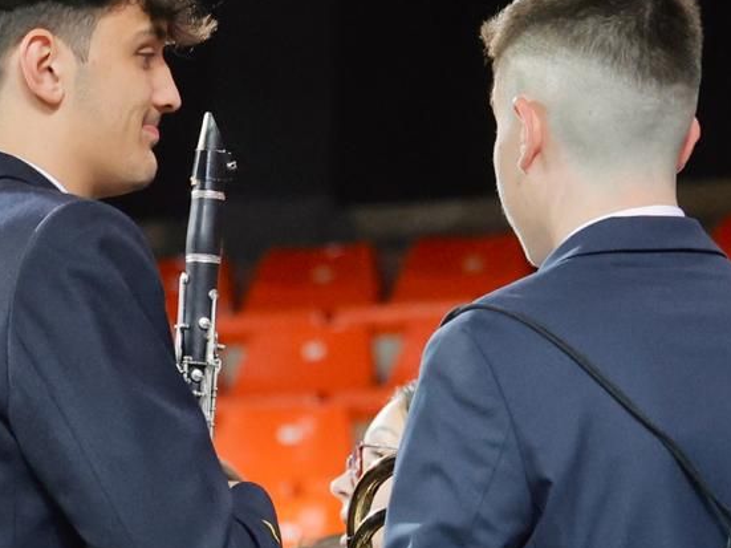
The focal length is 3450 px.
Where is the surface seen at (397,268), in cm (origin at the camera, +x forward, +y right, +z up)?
(1831, 17, 3)

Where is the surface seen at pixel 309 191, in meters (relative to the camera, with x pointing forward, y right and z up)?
(18.19, -0.29, 0.43)

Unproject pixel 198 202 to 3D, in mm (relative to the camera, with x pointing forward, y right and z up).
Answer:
(5088, -246, 105)

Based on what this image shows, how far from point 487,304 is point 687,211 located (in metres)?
12.9

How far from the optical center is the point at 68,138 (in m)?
4.42

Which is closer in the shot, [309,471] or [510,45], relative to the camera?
[510,45]

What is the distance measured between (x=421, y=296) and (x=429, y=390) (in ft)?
40.4

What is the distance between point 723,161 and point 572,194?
11934 mm

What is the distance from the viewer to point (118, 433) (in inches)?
158

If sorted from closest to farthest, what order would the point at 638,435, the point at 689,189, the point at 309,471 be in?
the point at 638,435
the point at 309,471
the point at 689,189

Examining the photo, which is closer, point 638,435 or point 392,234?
point 638,435

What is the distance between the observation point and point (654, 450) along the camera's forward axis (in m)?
3.91

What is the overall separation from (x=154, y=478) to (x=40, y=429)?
0.14 meters

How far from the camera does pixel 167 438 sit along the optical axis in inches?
159

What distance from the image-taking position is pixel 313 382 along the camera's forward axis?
1533 cm

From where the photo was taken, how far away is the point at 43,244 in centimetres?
407

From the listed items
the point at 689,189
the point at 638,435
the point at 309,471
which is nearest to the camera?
the point at 638,435

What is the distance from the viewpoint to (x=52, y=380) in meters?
4.00

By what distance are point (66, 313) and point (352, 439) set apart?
9886 mm

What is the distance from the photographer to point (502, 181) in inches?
172

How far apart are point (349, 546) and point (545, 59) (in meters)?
0.91

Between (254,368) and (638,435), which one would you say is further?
(254,368)

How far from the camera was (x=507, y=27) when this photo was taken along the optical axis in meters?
4.39
